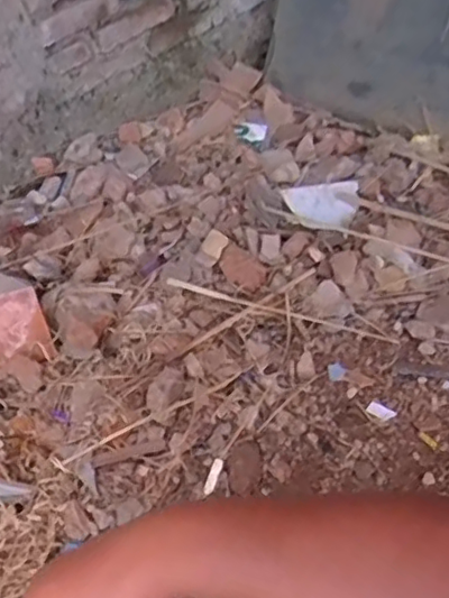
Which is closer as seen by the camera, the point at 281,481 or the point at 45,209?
the point at 281,481

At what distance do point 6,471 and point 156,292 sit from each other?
0.419 m

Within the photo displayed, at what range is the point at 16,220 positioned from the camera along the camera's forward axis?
54.34 inches

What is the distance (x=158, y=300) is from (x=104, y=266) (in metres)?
0.146

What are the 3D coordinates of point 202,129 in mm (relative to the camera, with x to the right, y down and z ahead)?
(-52, -396, 1590)

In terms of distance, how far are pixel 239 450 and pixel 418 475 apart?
262 millimetres

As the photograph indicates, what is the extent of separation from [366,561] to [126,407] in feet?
2.265

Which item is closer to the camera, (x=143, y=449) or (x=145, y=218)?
(x=143, y=449)

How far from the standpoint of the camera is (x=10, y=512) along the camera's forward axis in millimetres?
906

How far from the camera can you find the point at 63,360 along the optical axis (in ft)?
3.594

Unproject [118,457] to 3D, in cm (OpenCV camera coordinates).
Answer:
(-16.0, 23.9, 99.3)

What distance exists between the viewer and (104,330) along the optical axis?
1108mm

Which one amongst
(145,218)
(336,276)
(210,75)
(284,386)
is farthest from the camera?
(210,75)

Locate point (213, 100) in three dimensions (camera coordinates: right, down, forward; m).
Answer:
(-0.027, -0.481, 1.654)

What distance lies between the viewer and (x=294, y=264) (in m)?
1.253

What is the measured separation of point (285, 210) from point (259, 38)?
0.612 meters

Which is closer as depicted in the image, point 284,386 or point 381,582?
point 381,582

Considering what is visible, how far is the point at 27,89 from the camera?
4.515 feet

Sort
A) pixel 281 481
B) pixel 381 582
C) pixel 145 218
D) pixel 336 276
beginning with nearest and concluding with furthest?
1. pixel 381 582
2. pixel 281 481
3. pixel 336 276
4. pixel 145 218

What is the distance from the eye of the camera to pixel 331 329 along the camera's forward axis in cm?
116.5

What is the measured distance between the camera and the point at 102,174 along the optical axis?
4.831ft

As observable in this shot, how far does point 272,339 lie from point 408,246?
0.315 metres

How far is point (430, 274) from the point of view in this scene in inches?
47.09
